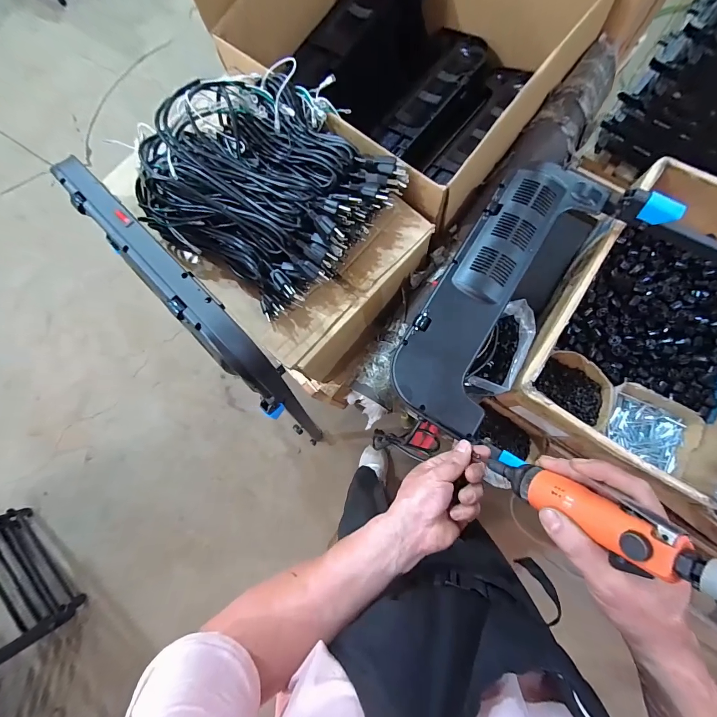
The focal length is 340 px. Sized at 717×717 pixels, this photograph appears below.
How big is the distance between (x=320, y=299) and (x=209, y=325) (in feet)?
0.68

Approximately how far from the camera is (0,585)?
148.1 cm

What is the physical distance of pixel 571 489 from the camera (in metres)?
0.31

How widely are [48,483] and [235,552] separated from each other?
922mm

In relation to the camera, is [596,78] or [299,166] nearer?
[299,166]

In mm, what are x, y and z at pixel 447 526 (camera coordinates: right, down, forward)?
(106, 201, 408)

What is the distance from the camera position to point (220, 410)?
145.3 centimetres

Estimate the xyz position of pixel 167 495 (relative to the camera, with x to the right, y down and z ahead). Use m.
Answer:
(-0.814, 0.585, 1.452)

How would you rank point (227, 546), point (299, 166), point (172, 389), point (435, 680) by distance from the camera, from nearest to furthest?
point (435, 680) < point (299, 166) < point (227, 546) < point (172, 389)

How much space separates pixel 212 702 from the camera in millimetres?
257

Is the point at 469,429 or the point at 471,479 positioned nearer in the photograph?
the point at 471,479

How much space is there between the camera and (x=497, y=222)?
572 mm

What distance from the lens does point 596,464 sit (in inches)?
11.81

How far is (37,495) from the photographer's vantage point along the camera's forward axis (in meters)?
1.53

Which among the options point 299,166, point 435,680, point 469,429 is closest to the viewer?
point 435,680

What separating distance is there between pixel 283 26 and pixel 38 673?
95.71 inches

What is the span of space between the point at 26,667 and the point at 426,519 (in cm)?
209.0

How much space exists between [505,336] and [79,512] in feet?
6.09

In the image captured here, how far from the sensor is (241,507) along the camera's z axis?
57.61 inches

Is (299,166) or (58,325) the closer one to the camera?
(299,166)

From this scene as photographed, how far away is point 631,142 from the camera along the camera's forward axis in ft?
5.17

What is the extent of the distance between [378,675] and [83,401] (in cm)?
183.7

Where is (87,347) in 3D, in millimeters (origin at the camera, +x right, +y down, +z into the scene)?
(-1225, -50, 1539)
